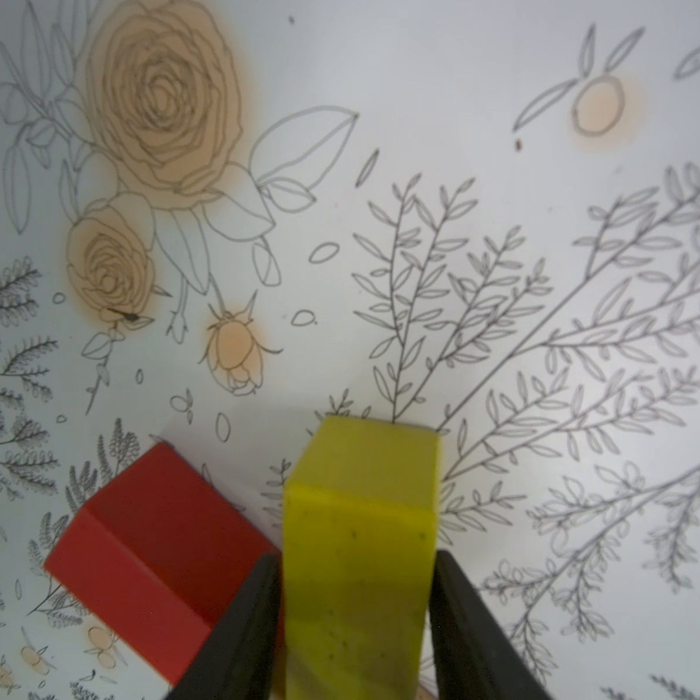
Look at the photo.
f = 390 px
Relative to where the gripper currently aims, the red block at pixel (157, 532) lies 5 cm left and 1 cm up.
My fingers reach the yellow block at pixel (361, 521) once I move 0 cm right, 3 cm up and 1 cm back.
